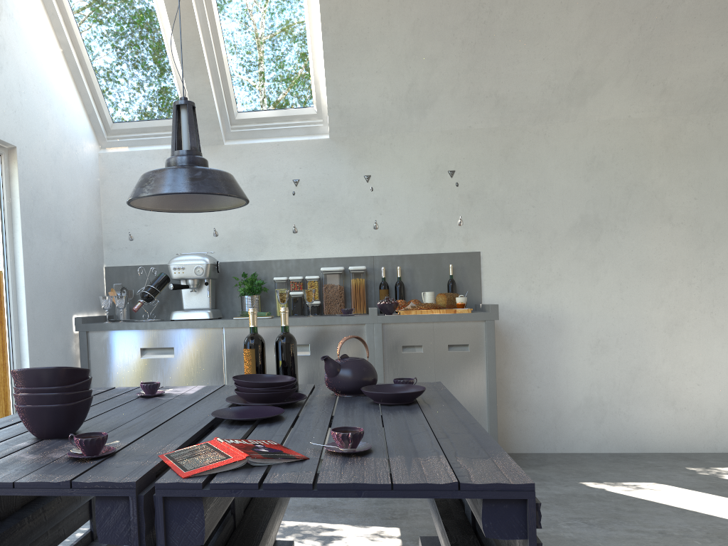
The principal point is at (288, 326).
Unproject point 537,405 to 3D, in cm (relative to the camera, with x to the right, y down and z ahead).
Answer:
(181, 58, 451)

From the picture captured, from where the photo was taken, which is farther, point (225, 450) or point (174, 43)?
point (174, 43)

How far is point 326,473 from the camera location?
4.38ft

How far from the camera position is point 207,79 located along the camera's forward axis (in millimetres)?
4315

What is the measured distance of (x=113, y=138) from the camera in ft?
15.9

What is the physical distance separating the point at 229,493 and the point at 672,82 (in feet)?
14.4

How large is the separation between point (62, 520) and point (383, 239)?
9.82 ft

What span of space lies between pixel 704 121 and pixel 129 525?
4.76 metres

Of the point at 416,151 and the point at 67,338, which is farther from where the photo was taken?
the point at 416,151

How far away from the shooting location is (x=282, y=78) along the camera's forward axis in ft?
14.6

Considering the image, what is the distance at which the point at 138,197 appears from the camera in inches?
80.5

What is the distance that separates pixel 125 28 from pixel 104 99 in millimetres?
593

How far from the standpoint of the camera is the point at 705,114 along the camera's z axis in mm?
4286

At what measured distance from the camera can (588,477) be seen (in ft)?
12.8

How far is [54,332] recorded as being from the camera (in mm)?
4038

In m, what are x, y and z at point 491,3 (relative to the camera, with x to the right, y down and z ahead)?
(1.28, -1.98, 3.82)

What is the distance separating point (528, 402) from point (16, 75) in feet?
13.1

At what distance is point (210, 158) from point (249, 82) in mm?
633

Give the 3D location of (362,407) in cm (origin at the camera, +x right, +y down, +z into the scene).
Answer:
(25, 28, 213)

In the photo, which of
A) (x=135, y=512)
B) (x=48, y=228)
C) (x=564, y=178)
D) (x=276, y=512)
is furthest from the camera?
(x=564, y=178)

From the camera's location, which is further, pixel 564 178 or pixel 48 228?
pixel 564 178

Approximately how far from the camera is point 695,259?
14.2ft

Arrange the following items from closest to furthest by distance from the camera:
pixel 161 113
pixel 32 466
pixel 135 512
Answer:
pixel 135 512
pixel 32 466
pixel 161 113
